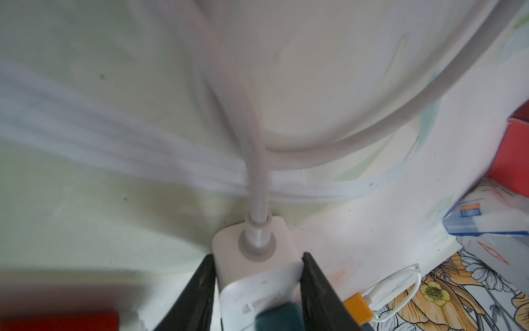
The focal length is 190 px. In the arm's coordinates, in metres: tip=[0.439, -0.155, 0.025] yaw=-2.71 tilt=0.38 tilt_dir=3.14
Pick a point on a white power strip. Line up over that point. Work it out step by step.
White power strip: pixel (257, 283)
Going straight down, the gripper lands at: (259, 265)
Gap right in the picture ≈ -0.004 m
Gap up in the picture ≈ 0.005 m (as if seen from straight overhead; perspective puts the point's pixel below the landing spot)
Picture right, in the arm's axes = (cos(yaw), sin(yaw)) = (cos(-2.71), sin(-2.71)) = (-0.908, -0.418)
Picture up, in the arm's axes = (-sin(yaw), cos(yaw)) = (0.418, -0.908)
Move = gap right × picture right + gap up × picture up = -0.004 × (-0.908, -0.418) + 0.005 × (0.418, -0.908) = (0.006, -0.003) m
Target = tip + move = (0.439, -0.155) + (0.006, -0.003) = (0.445, -0.158) m
Distance to move = √(0.006² + (-0.003)²) = 0.007 m
Lined up before the move (within 0.02 m)? 0.007 < 0.02, so yes
